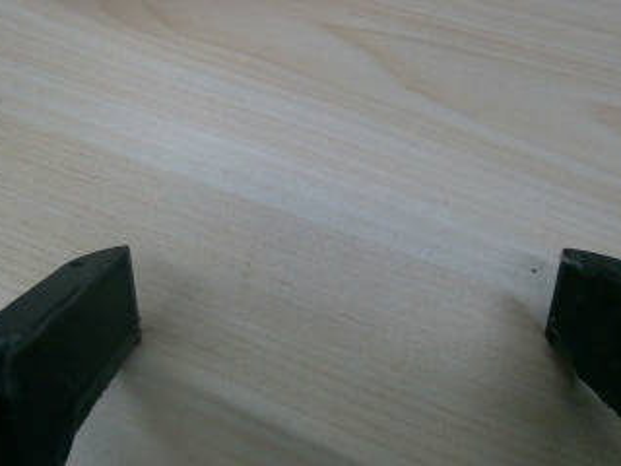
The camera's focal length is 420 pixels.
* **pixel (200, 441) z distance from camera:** 0.087 m.
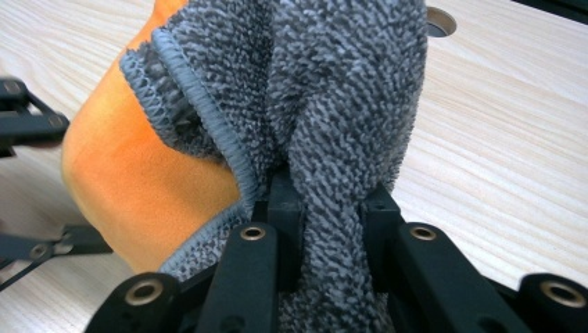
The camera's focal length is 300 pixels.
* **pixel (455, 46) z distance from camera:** 0.288 m.
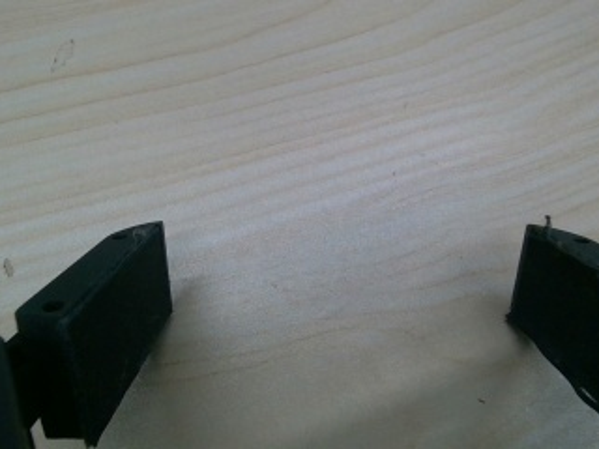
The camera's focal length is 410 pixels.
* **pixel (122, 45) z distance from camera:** 0.152 m.
